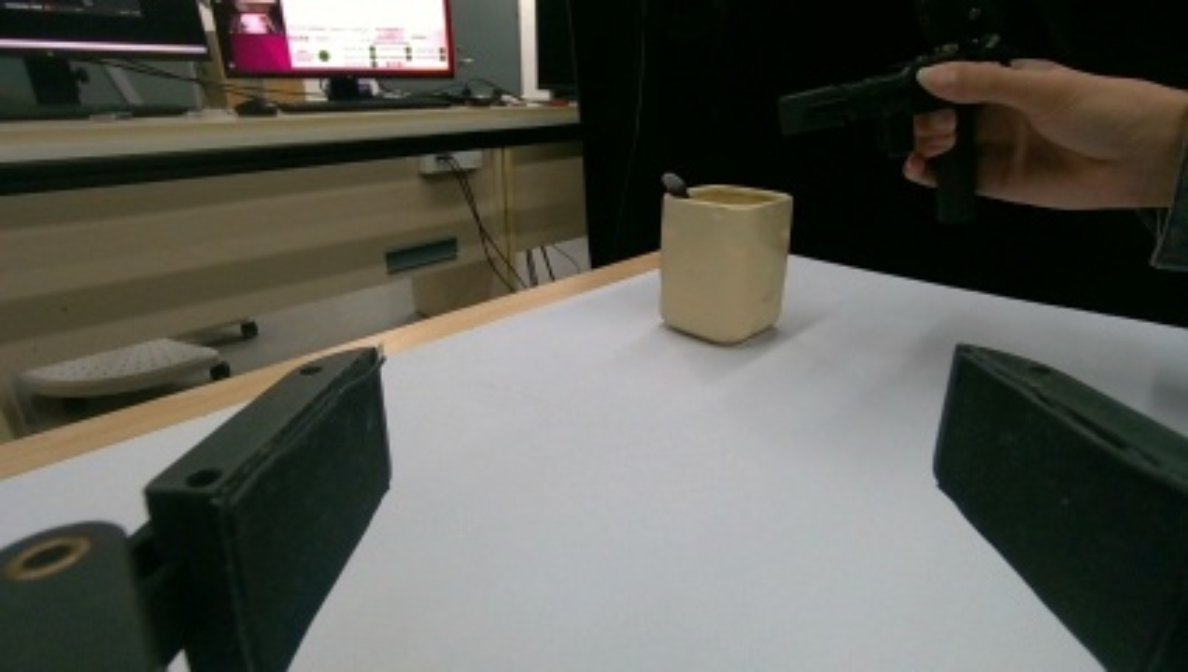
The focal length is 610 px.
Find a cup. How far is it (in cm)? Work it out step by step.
Position in the image: (727, 225)
Edges: (662, 264), (785, 264)
Size in the image = 785 - 662 = 123 px
Physical size ≈ 9.6 cm
Distance = focal length * physical size / size in the image = 610 * 9.6 / 123 = 47.6 cm
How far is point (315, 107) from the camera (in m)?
1.516
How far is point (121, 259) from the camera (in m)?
1.165
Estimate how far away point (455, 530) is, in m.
0.284
